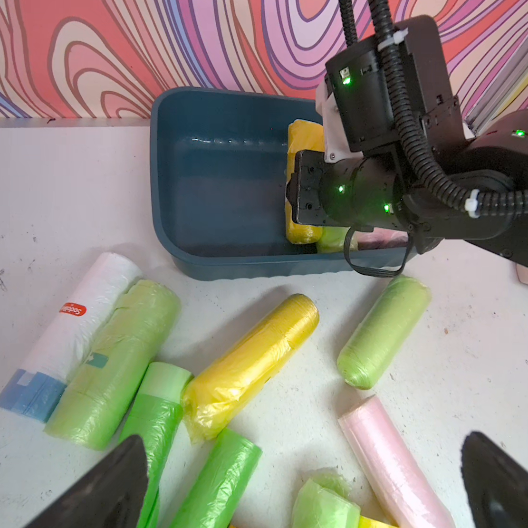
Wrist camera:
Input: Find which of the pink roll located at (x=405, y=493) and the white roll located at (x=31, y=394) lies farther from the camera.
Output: the pink roll
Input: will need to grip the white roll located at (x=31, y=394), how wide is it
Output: 3.9 cm
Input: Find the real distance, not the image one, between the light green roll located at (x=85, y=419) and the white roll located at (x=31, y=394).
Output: 4.7 cm
